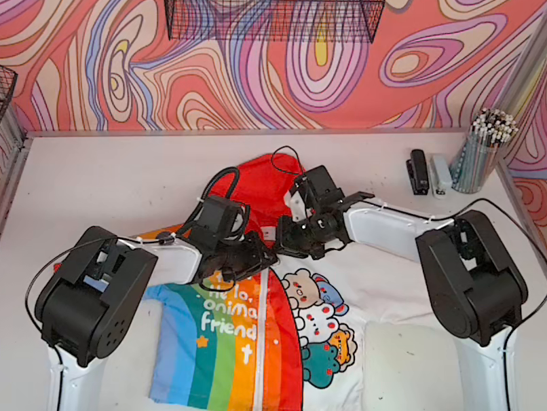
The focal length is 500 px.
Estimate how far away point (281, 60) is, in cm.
112.8
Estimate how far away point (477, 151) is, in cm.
102.2
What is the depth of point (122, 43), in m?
1.080
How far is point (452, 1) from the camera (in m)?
1.013
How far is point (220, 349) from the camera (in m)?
0.879
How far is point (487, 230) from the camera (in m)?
0.590
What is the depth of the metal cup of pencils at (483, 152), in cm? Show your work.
Physical size ~ 19.8 cm
Opposite edges: (467, 194), (499, 109)
Apparent size = sqrt((499 - 467)**2 + (194 - 109)**2) = 91 px
Distance = focal length * physical size / apparent size = 500 * 19.8 / 91 = 108.8 cm
